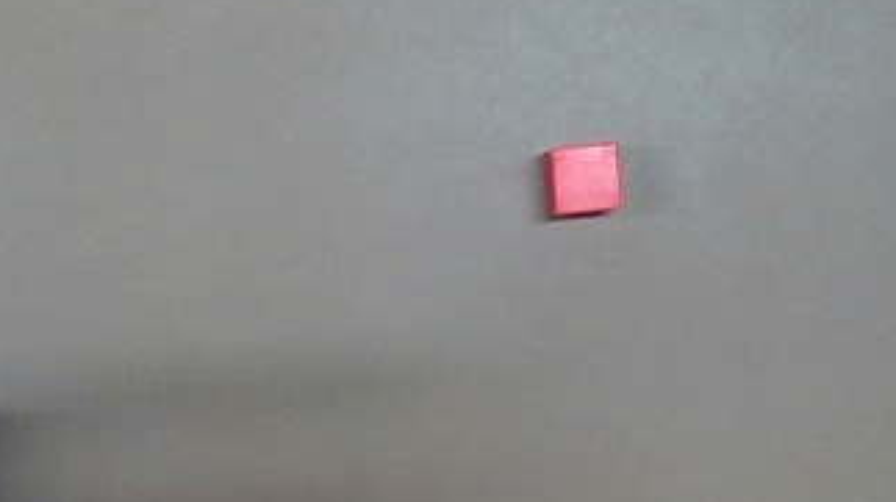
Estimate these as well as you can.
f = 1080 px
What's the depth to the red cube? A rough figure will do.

approximately 564 millimetres

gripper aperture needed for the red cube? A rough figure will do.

approximately 41 millimetres

